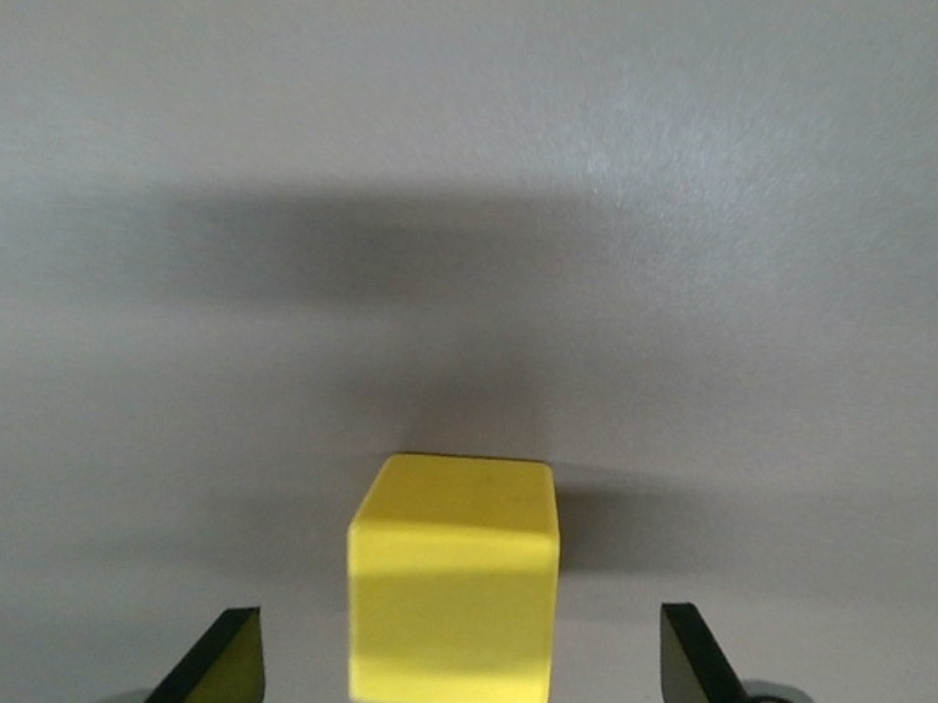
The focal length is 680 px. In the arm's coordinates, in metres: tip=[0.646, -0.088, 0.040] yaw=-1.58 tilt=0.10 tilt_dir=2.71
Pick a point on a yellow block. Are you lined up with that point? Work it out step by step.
Yellow block: at (454, 588)
Spot straight below the gripper: (462, 615)
Offset right in the image ~ -0.002 m
Offset up in the image ~ 0.007 m
Image right, in the arm's axes = (cos(yaw), sin(yaw)) = (cos(-1.58), sin(-1.58)) = (-0.009, -1.000)
Image up, in the arm's axes = (-sin(yaw), cos(yaw)) = (1.000, -0.009)
Move = offset right * image right + offset up * image up = -0.002 * (-0.009, -1.000) + 0.007 * (1.000, -0.009) = (0.007, 0.002) m
Goal = tip + move = (0.646, -0.088) + (0.007, 0.002) = (0.653, -0.086) m
Distance to move = sqrt(0.007**2 + 0.002**2) = 0.007 m
Lined up (within 0.02 m)? 0.007 < 0.02, so yes
